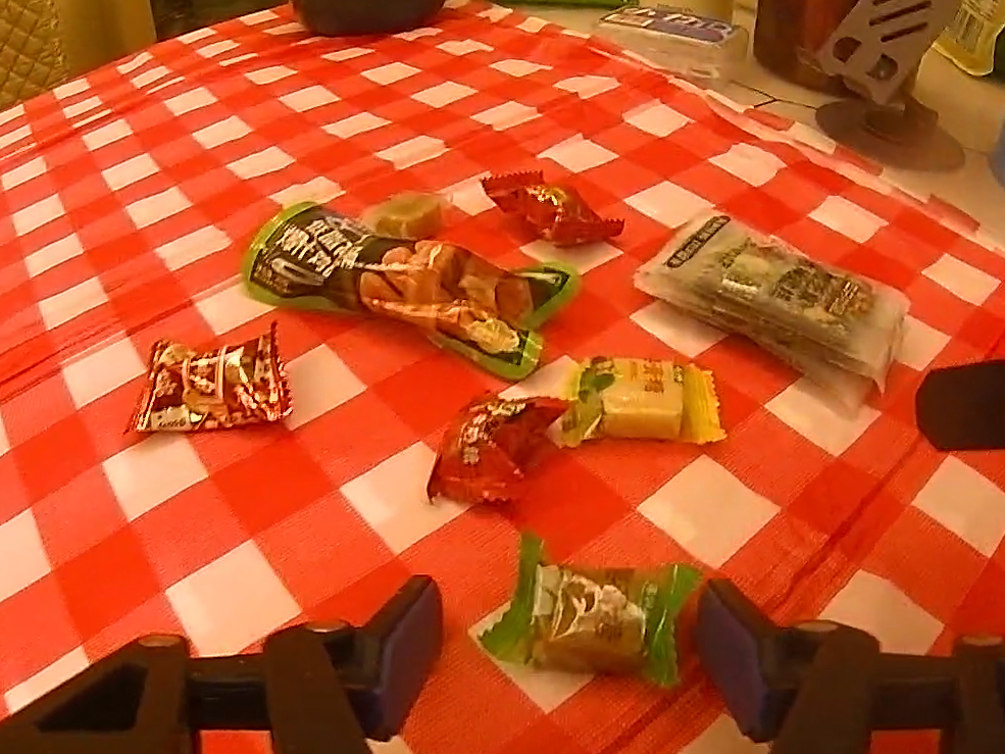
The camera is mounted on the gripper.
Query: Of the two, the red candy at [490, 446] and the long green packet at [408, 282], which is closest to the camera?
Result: red candy
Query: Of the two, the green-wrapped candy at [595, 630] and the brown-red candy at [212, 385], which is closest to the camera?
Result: green-wrapped candy
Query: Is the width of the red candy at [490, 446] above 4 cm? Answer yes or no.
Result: no
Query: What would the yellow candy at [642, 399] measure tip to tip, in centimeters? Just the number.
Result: 4.3
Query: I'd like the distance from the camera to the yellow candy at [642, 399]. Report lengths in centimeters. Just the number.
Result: 20.9
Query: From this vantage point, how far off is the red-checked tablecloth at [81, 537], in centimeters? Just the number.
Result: 17.9
